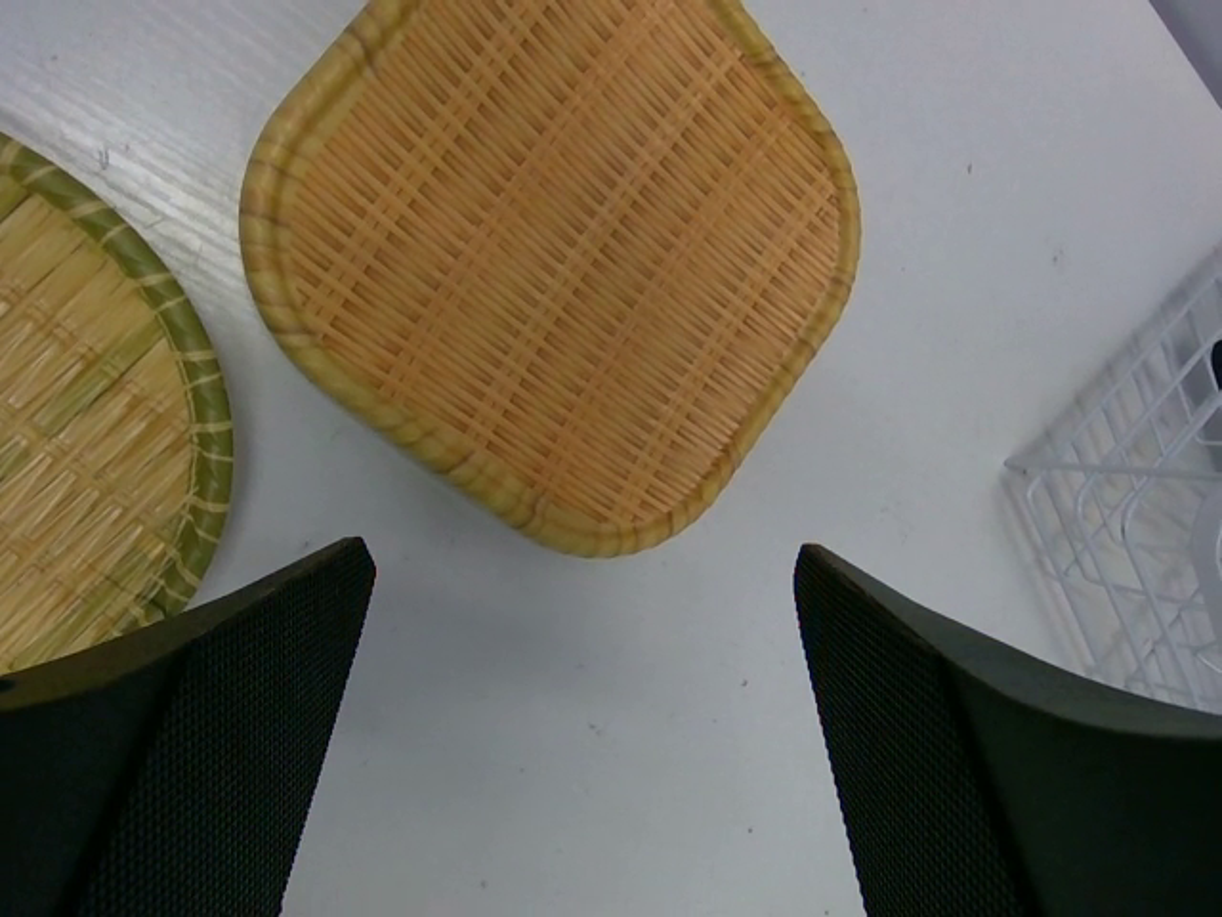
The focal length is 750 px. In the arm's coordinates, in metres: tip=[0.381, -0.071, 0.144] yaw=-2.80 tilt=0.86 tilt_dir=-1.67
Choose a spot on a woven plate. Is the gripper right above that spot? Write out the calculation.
Woven plate: pixel (548, 230)
Where the gripper would land: (444, 477)
Offset right in the picture ≈ 0.042 m
Offset up in the picture ≈ 0.085 m
Picture right, in the arm's axes = (cos(yaw), sin(yaw)) = (cos(-2.80), sin(-2.80)) = (-0.942, -0.335)
Picture up, in the arm's axes = (-sin(yaw), cos(yaw)) = (0.335, -0.942)
Move = offset right × picture right + offset up × picture up = 0.042 × (-0.942, -0.335) + 0.085 × (0.335, -0.942) = (-0.011, -0.094) m
Goal = tip + move = (0.381, -0.071) + (-0.011, -0.094) = (0.370, -0.165) m
Distance to move = √((-0.011)² + (-0.094)²) = 0.095 m
Lined up (within 0.02 m)? 0.095 ≥ 0.02, so no
